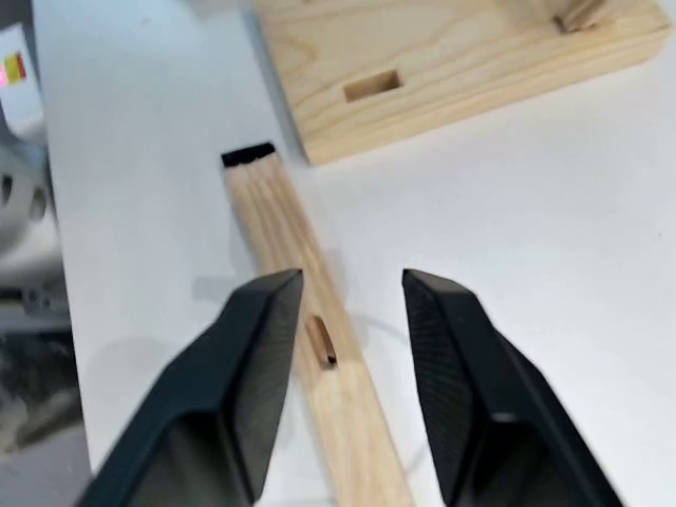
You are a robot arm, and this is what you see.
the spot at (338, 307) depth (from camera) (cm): 17.1
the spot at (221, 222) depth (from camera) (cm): 20.2
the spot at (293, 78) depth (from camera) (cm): 19.3
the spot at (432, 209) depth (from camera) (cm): 19.1
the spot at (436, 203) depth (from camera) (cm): 19.1
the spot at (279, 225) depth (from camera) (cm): 17.8
